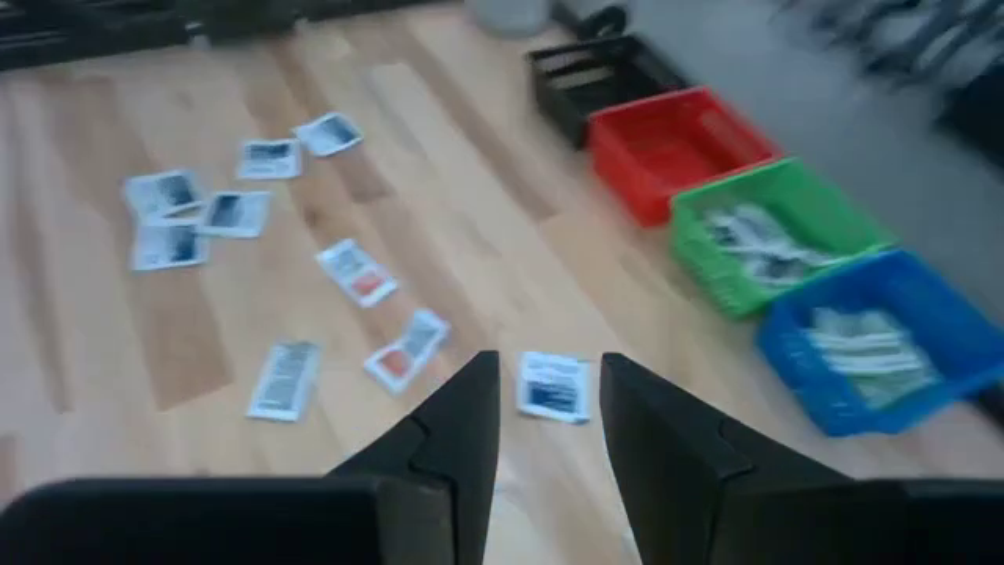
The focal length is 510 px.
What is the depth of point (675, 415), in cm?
7.5
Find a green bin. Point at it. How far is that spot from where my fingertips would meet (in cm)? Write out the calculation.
Where the fingertips would meet: at (551, 371), depth ~ 10.9 cm
Green bin: at (803, 201), depth ~ 46.7 cm
Forward = object depth - fingertip depth = 46.7 - 10.9 = 35.8 cm
Right of the fingertips ~ 26.8 cm
Down from the fingertips ~ -9.5 cm
Straight-line distance = sqrt(forward**2 + right**2 + down**2) = sqrt(35.8**2 + 26.8**2 + (-9.5)**2) = 45.7 cm
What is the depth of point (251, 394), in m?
0.336
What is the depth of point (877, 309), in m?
0.432
